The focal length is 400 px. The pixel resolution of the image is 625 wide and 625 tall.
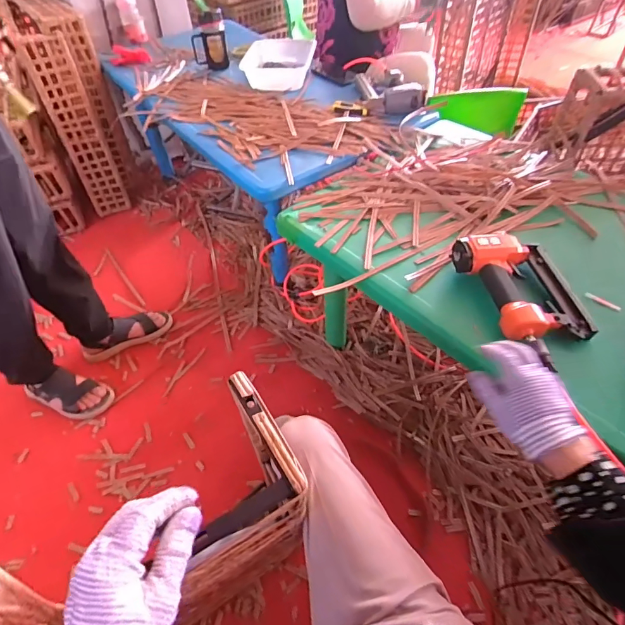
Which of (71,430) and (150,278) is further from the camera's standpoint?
(150,278)

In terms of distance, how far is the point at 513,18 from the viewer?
1.76m

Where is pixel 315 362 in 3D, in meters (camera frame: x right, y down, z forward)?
(0.008, 0.143, 1.153)

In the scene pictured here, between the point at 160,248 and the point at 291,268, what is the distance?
532 mm

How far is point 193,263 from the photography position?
1.47m

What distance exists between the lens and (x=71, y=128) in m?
1.39

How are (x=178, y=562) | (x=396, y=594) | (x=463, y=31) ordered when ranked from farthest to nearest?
(x=463, y=31) > (x=396, y=594) > (x=178, y=562)

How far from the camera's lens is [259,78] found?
1.22 m

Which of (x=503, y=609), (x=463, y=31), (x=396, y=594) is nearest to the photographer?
(x=396, y=594)

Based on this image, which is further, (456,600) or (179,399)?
(179,399)

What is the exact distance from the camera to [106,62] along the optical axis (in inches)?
54.88

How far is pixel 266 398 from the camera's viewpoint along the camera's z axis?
1116 millimetres

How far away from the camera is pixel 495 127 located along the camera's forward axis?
113.7cm

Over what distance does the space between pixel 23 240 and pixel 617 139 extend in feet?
4.51

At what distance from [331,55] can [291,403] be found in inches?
50.56

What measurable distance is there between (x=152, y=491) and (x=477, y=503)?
749mm

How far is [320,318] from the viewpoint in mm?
1234

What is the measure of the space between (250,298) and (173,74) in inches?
31.08

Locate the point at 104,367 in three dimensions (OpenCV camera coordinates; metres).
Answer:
(-0.614, 0.163, 1.184)

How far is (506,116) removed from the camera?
3.671 ft

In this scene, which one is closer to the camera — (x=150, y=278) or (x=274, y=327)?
(x=274, y=327)

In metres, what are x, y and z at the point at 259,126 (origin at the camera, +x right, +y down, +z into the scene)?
(-0.139, -0.491, 1.059)

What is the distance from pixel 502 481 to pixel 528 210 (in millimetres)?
593
